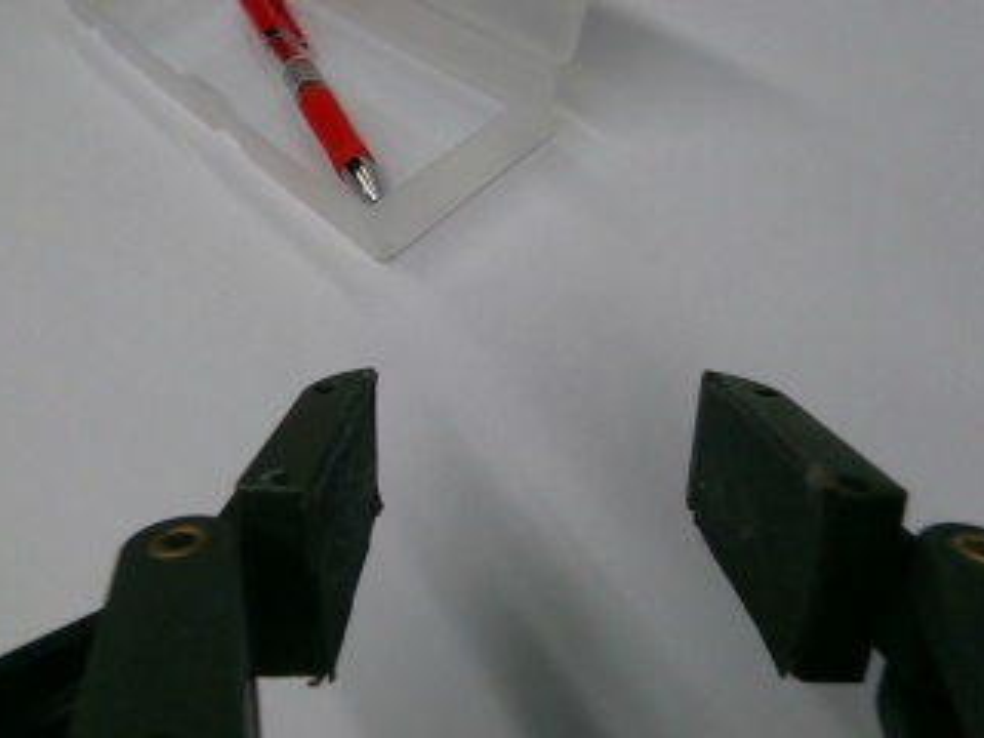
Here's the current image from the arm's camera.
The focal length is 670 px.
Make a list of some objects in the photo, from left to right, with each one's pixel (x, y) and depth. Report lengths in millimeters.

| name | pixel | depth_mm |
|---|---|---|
| red pen | [345, 152] | 190 |
| clear plastic box | [447, 96] | 215 |

